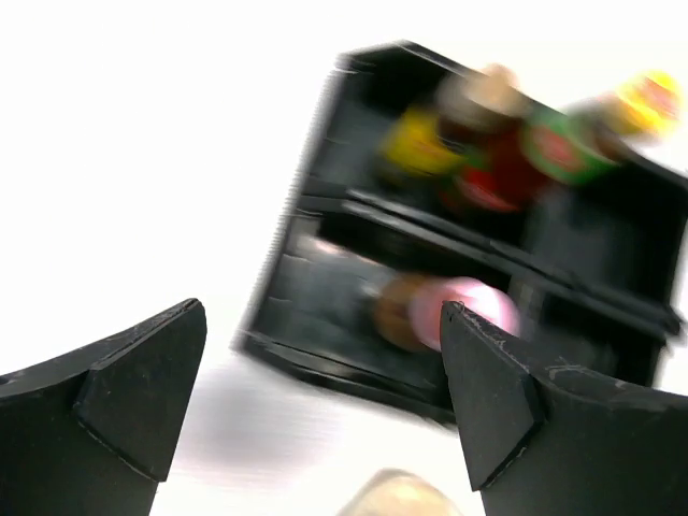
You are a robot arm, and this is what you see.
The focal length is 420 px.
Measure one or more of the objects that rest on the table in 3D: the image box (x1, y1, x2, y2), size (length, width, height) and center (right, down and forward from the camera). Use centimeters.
- beige round object: [436, 64, 530, 133], [6.8, 3.3, 15.4], [6.5, -9.9, 29.4] cm

